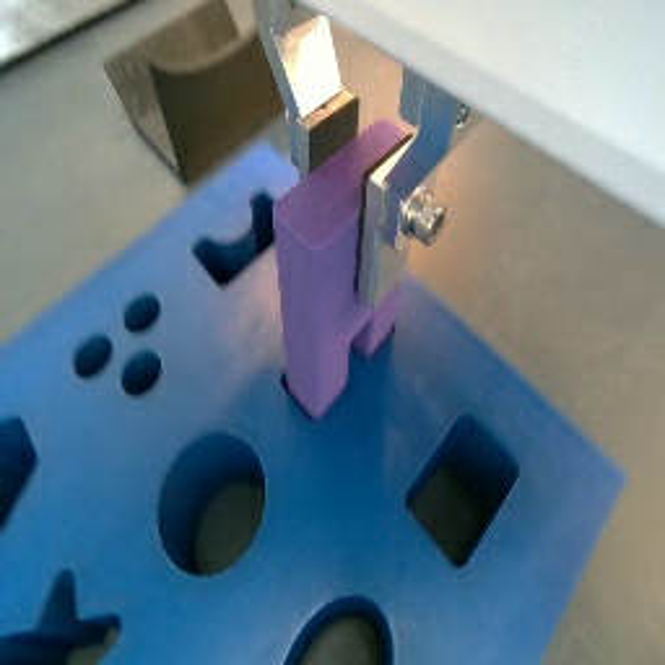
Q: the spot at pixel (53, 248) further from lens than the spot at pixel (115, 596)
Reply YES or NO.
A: YES
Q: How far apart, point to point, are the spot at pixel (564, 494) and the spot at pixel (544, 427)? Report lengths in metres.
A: 0.022 meters
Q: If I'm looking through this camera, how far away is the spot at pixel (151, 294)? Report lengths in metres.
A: 0.208 meters
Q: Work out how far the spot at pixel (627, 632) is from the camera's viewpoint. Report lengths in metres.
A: 0.184 meters
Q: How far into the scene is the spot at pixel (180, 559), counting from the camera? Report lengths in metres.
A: 0.179 meters
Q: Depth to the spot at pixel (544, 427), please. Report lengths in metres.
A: 0.174 meters
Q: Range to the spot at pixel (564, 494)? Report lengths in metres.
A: 0.161 meters
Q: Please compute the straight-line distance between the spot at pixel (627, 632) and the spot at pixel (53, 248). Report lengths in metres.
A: 0.381 meters
